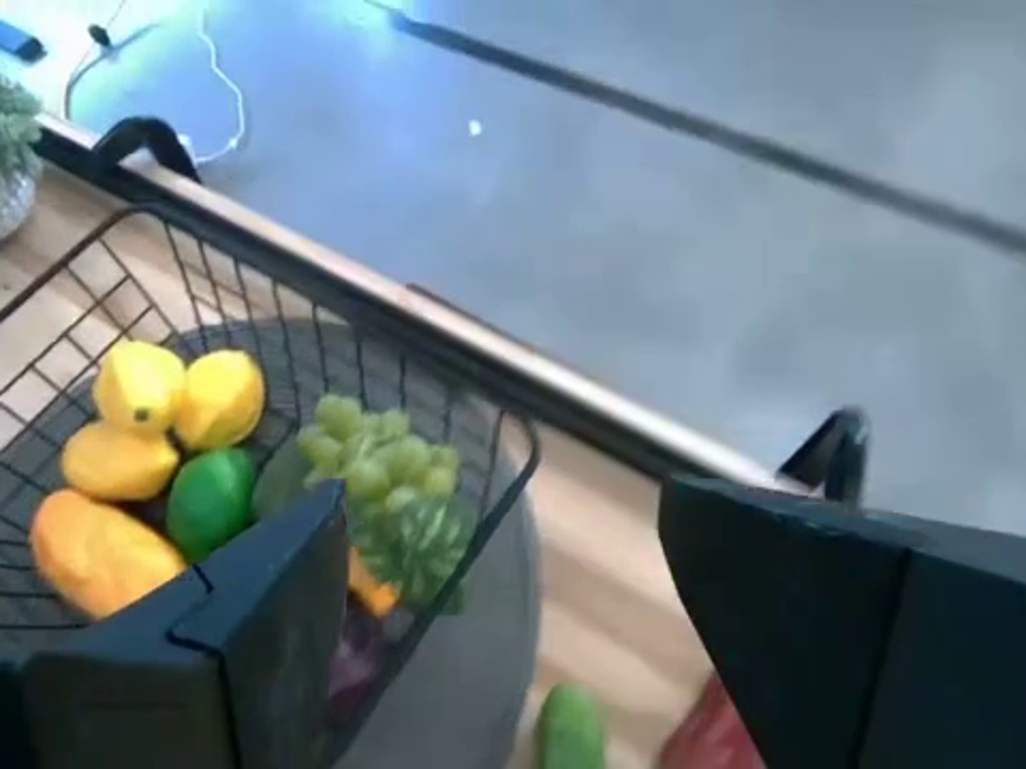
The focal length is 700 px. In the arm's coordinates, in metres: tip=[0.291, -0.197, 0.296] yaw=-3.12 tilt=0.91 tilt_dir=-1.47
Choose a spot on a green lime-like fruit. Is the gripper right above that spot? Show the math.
Green lime-like fruit: pixel (214, 479)
Going straight down, the gripper lands at: (520, 718)
Offset right in the image ~ -0.167 m
Offset up in the image ~ 0.119 m
Image right, in the arm's axes = (cos(yaw), sin(yaw)) = (cos(-3.12), sin(-3.12)) = (-1.000, -0.022)
Image up, in the arm's axes = (-sin(yaw), cos(yaw)) = (0.022, -1.000)
Move = offset right * image right + offset up * image up = -0.167 * (-1.000, -0.022) + 0.119 * (0.022, -1.000) = (0.170, -0.115) m
Target = tip + move = (0.291, -0.197) + (0.170, -0.115) = (0.461, -0.312) m
Distance to move = sqrt(0.170**2 + (-0.115)**2) = 0.205 m
Lined up (within 0.02 m)? 0.205 >= 0.02, so no
